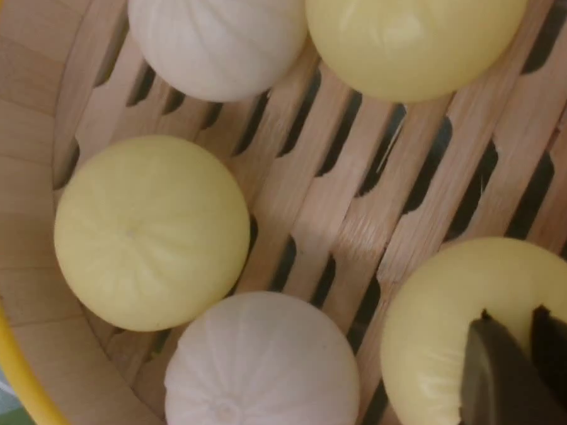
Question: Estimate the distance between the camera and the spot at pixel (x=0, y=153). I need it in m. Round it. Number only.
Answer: 0.18

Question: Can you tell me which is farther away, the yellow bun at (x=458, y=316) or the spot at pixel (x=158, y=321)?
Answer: spot at pixel (x=158, y=321)

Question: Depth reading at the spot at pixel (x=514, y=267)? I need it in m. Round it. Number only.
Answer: 0.12

